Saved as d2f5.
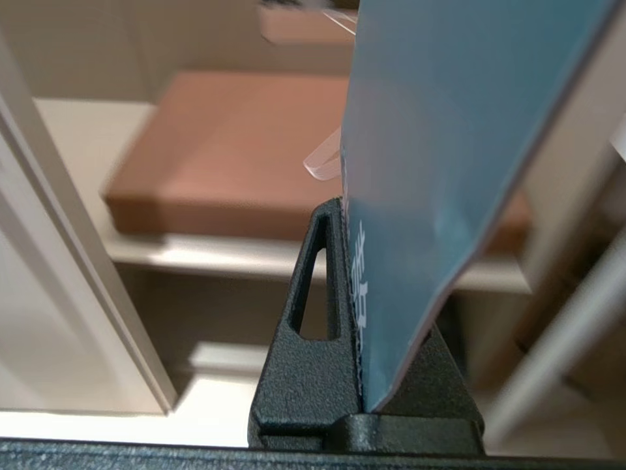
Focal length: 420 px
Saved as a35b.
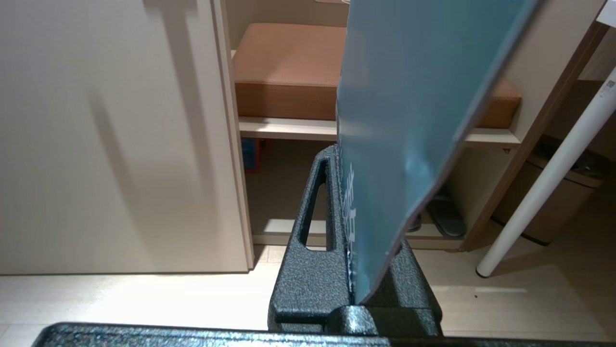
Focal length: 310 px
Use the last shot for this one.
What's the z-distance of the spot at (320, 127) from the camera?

around 73.5 centimeters

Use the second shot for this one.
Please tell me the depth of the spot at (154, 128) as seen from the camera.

around 59.1 centimeters

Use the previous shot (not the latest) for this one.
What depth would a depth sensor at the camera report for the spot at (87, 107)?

around 100.9 centimeters

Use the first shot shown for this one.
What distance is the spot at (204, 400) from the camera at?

around 96.1 centimeters

